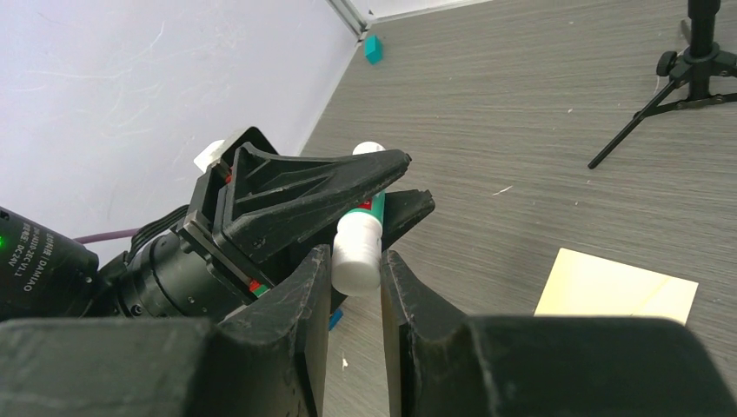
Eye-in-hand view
Prompt: Tell me how wide the glue stick at (x=356, y=243) is. Report lengths in inches.
Response: 0.7

Prompt: Actual length of the glue stick at (x=356, y=243), please. Report lengths in inches.
Response: 1.5

Prompt: How far is the envelope at (x=594, y=287) from me, looking through this camera (inches)?
Response: 13.8

Prompt: How much distance separates the camera from the glue stick at (x=356, y=243) (inches)?
Response: 5.7

